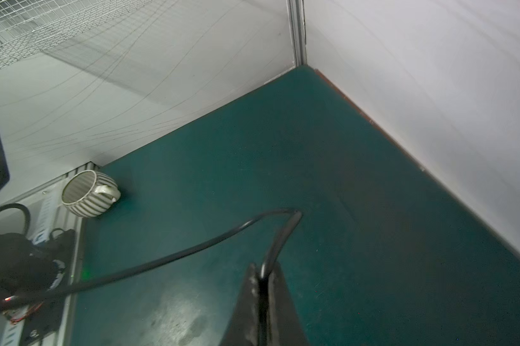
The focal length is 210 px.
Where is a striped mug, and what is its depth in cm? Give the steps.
Pixel: (91, 193)
Endpoints: (74, 176), (105, 210)
Apparent size = sqrt((105 - 74)**2 + (210 - 176)**2) = 46 px
Physical size ~ 11.3 cm
Depth = focal length * physical size / apparent size = 210 * 11.3 / 46 = 51.6 cm
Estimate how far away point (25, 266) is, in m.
0.401
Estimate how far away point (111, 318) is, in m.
0.393
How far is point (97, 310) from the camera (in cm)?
40.7
